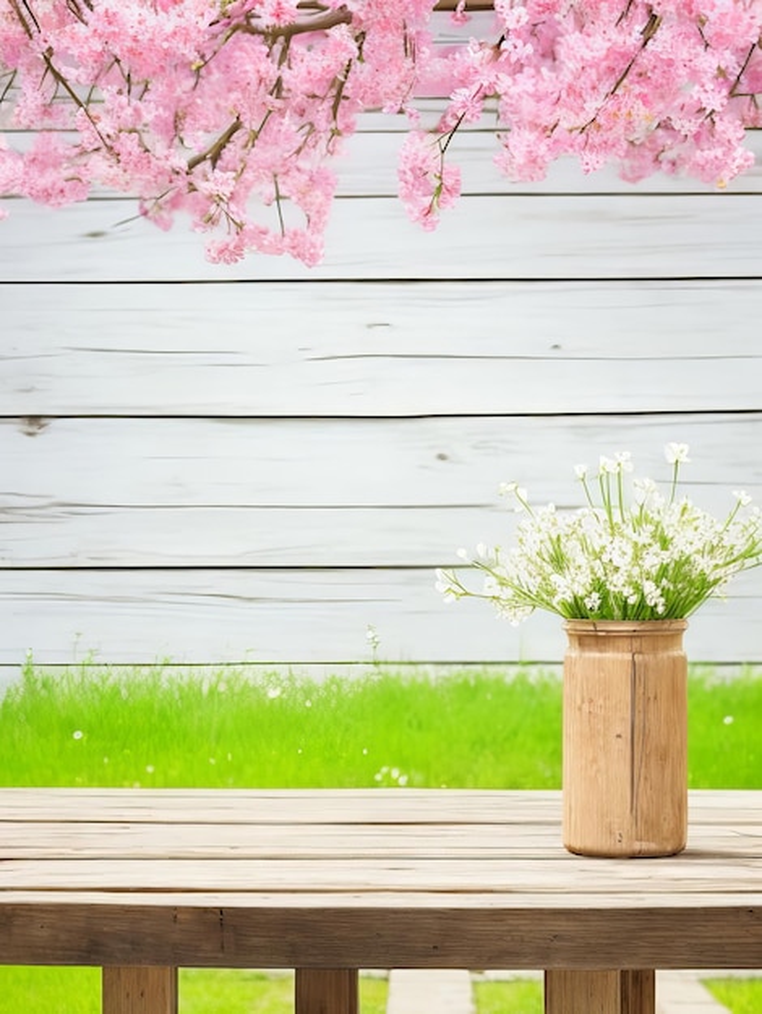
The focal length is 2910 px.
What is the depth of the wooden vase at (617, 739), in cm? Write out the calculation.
Endpoints: (625, 621), (625, 858)
Real size ≈ 20.9 cm
Apparent size = 858 - 621 = 237 px
Distance from the camera = focal length * real size / apparent size = 2910 * 20.9 / 237 = 256.6 cm
